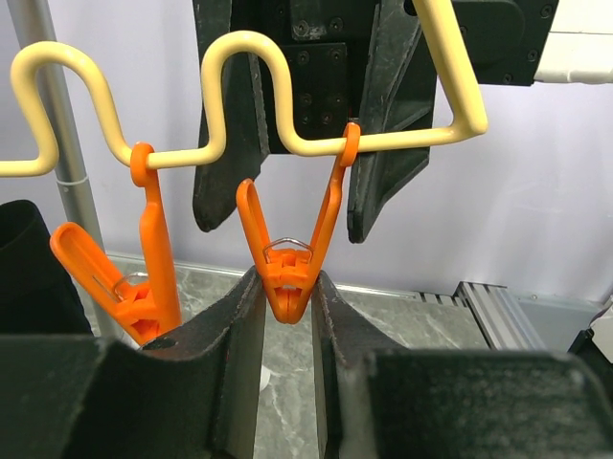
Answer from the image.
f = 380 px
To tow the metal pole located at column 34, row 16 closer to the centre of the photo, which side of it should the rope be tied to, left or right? Right.
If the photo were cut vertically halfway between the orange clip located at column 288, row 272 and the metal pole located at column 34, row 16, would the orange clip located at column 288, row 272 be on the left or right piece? Right.
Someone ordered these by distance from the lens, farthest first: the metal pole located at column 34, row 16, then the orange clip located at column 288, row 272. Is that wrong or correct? Correct.
